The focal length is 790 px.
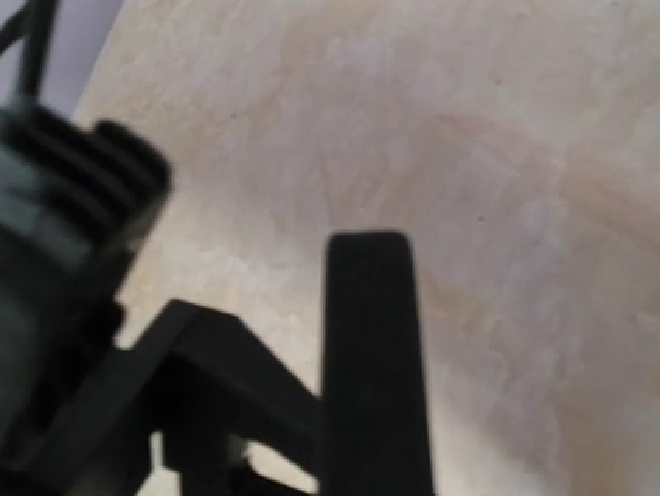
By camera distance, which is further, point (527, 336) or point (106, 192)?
point (527, 336)

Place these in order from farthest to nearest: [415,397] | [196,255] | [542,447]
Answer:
[196,255], [542,447], [415,397]

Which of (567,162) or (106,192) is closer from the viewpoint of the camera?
(106,192)

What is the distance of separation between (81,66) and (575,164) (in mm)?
529

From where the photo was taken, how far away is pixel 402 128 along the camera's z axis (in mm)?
325

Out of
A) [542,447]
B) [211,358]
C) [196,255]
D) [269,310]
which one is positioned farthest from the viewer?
[196,255]

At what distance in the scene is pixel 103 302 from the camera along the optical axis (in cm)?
11.4

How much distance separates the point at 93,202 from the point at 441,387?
0.204 meters

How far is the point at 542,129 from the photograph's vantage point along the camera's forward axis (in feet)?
0.883

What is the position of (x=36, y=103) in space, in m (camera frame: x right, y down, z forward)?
(-0.038, -0.018, 0.098)

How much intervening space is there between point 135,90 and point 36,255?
0.490 m

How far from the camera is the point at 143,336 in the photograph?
18.0cm

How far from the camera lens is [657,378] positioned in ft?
0.705

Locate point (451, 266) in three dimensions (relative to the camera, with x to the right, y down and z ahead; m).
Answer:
(0.044, 0.007, 0.286)

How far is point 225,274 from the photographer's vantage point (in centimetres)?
39.9

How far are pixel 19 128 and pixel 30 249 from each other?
0.056ft

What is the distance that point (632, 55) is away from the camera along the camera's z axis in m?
0.248

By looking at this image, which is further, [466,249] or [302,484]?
[302,484]

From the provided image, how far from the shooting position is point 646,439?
0.213m

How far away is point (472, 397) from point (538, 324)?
0.035 metres

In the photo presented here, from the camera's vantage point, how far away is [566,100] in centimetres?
26.5

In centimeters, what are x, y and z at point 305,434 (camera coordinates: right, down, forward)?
(-0.6, 4.2, 17.5)

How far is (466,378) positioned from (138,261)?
0.266 meters
